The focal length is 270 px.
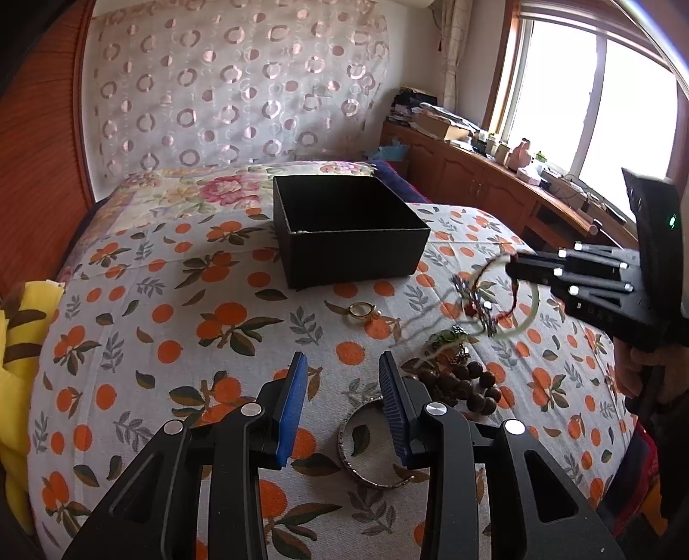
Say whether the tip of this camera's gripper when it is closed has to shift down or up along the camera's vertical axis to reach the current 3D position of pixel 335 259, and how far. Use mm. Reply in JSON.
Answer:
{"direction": "up", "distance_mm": 62}

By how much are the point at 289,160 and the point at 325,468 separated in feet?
7.157

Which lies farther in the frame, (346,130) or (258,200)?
(346,130)

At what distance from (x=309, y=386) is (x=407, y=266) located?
148 mm

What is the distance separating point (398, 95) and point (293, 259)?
7.634 ft

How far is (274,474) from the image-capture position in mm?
120

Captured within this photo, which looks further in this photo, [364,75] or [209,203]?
[364,75]

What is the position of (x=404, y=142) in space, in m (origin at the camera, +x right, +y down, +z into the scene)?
(0.472, -1.180, 1.806)

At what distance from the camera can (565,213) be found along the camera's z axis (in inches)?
34.38

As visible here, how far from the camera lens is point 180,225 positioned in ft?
0.911

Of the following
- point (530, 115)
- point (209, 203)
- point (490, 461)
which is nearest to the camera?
point (490, 461)

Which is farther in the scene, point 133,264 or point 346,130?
point 346,130

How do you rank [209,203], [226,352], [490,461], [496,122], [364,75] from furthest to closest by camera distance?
[364,75]
[496,122]
[209,203]
[226,352]
[490,461]

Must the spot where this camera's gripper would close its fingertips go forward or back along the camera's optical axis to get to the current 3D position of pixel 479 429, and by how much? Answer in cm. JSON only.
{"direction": "back", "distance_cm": 6.1}

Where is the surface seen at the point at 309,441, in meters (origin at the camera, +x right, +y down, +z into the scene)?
(-0.020, 0.087, 0.138)

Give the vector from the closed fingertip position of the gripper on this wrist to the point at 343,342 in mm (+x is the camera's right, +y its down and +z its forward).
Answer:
(0, 2, 65)

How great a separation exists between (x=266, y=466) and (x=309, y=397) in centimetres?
9.7

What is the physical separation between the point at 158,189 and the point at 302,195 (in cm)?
102.4

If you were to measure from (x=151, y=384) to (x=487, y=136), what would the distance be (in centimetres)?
210.1

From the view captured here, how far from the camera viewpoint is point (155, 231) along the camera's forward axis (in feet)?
0.864

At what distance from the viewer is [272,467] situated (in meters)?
0.064

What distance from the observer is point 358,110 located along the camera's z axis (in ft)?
5.818

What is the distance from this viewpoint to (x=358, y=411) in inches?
6.19

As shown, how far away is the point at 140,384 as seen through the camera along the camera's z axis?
137 millimetres

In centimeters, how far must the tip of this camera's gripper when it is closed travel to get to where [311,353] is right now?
5.9

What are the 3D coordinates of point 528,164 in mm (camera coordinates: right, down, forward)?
(1104, -770, 1161)

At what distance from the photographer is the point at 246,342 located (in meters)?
0.182
